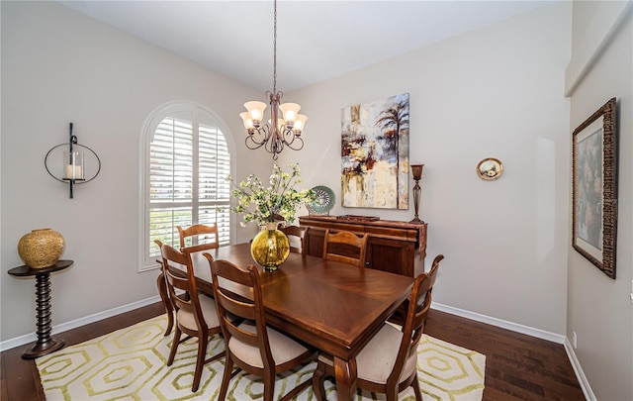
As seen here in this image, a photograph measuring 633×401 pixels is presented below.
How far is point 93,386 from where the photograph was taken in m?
1.76

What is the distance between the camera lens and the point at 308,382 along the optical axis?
1.61 metres

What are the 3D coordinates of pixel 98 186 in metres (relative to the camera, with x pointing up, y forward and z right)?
(0.15, 2.69, -2.41)

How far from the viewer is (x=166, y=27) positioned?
2.76 meters

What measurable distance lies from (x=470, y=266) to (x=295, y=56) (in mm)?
3439

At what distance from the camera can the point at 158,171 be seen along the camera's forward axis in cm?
313

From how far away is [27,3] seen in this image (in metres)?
2.24

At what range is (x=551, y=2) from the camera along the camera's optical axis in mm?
2299

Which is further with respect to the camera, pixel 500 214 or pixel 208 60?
pixel 208 60

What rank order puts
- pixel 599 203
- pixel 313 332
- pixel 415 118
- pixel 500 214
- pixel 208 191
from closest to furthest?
pixel 313 332
pixel 599 203
pixel 500 214
pixel 415 118
pixel 208 191

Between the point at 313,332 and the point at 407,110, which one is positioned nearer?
the point at 313,332

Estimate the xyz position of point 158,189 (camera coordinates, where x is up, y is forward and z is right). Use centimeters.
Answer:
(14, 315, -204)

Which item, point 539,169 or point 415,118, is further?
point 415,118

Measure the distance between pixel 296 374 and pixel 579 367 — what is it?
85.4 inches

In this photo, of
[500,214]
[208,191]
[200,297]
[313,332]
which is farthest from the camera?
[208,191]

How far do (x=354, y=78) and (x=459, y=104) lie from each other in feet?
5.04

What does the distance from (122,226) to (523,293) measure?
14.6 feet

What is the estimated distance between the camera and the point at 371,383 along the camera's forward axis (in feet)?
4.18

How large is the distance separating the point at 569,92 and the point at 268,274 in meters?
3.06

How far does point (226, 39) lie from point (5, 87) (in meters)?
2.07

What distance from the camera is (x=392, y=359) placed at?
1367mm

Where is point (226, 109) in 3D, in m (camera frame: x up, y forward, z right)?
(1.45, 3.89, -1.44)

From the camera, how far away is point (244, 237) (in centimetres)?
426
